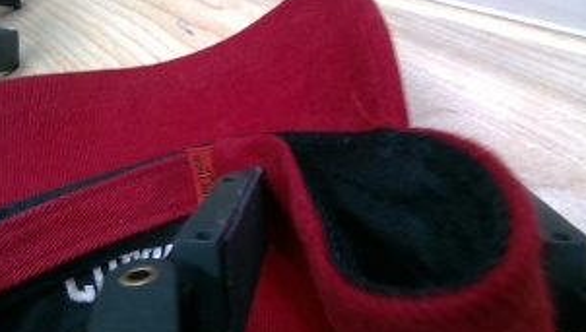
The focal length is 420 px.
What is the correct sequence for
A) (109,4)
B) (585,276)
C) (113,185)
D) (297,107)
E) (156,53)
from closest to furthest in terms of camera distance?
(585,276) < (113,185) < (297,107) < (156,53) < (109,4)

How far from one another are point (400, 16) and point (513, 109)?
6.8 centimetres

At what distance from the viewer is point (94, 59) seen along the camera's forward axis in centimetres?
23.5

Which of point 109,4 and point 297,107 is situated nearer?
point 297,107

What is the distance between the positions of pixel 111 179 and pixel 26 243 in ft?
0.085

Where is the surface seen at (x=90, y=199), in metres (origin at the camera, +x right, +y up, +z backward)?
(-0.056, -0.009, -0.121)

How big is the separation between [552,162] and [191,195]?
11.2 centimetres

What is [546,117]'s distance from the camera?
136 mm

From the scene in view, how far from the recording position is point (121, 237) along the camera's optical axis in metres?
0.123

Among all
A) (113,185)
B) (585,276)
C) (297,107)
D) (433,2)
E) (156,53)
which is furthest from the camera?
(156,53)

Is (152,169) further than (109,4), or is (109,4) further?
(109,4)

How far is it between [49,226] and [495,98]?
5.74 inches

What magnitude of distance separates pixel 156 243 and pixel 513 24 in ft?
0.506

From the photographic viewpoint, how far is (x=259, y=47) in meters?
0.182

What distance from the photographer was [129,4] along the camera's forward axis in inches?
10.08

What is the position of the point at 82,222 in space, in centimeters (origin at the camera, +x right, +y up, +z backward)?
(-5.7, -1.6, -11.9)

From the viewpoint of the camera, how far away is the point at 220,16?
22.4 centimetres

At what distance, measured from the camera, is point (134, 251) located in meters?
0.126

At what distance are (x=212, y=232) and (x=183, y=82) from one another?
13.3 centimetres

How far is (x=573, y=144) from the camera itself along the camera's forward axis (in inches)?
5.05

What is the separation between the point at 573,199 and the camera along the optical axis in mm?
119

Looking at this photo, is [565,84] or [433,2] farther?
[433,2]

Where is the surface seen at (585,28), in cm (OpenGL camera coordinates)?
(10.8, 5.1, -14.8)
